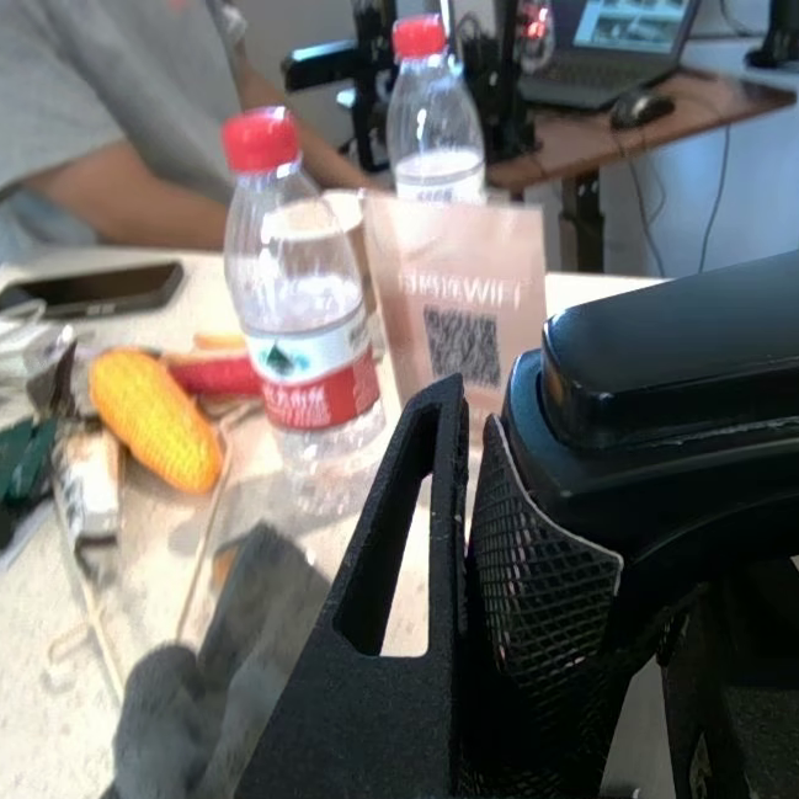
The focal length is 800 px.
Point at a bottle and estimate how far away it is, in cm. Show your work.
Pixel: (292, 275)
Edges: (242, 329), (361, 293)
Apparent size = √((361 − 242)² + (329 − 293)²) = 124 px
Actual size ≈ 6.0 cm
Distance = focal length × actual size ÷ apparent size = 800 × 6.0 ÷ 124 = 38.7 cm
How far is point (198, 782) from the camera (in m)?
0.275
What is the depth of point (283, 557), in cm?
39.2
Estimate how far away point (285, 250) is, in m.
0.366
